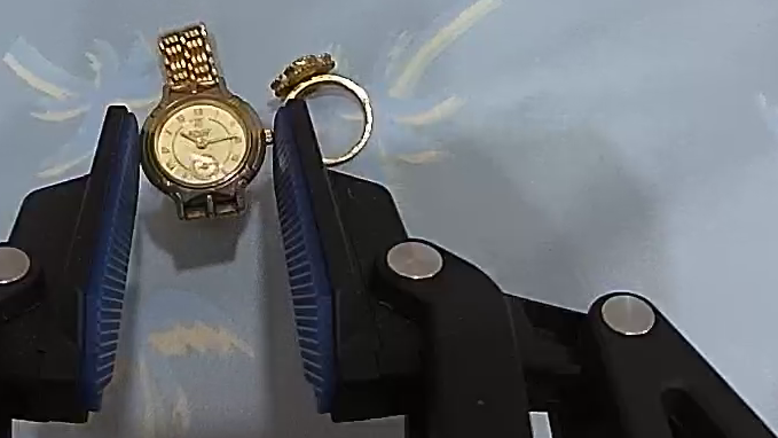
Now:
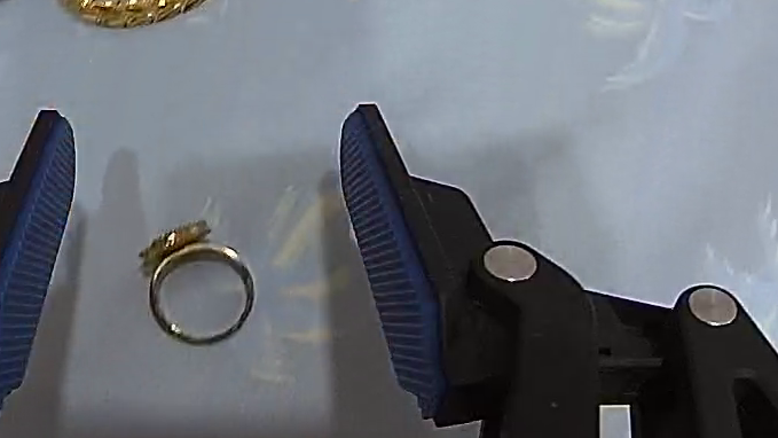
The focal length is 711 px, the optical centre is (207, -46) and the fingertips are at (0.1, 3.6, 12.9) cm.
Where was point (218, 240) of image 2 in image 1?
[341, 73]
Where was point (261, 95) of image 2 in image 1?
out of view
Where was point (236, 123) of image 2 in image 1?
out of view
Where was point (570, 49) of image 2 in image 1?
out of view
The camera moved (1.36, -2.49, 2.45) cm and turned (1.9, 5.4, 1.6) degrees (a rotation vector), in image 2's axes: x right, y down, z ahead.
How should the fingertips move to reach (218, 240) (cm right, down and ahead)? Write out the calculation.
Same point in image 1: (341, 73)
Lens distortion: too large to triangulate
Estimated depth: about 13.5 cm
Right of the camera: about 0.2 cm
Down from the camera: about 5.8 cm
Offset = (right, down, depth) - fingertips = (0.2, 5.8, 13.5) - (0.1, 3.6, 12.9) = (0.1, 2.2, 0.6) cm
Would closing now pinch that exact spot? no
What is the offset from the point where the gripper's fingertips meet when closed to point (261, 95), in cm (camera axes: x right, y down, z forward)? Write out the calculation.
Same point in image 1: out of view, so can't triangulate
Estimated depth: about 15.7 cm
Right of the camera = (x - centre x) * depth / focal length = (261 - 207) * 15.7 / 711 = 1.2 cm
Down from the camera = (y - centre y) * depth / focal length = (95 - (-46)) * 15.7 / 711 = 3.1 cm
Offset = (right, down, depth) - fingertips = (1.2, 3.1, 15.7) - (0.1, 3.6, 12.9) = (1.1, -0.5, 2.8) cm
Would closing now pinch that exact spot? no
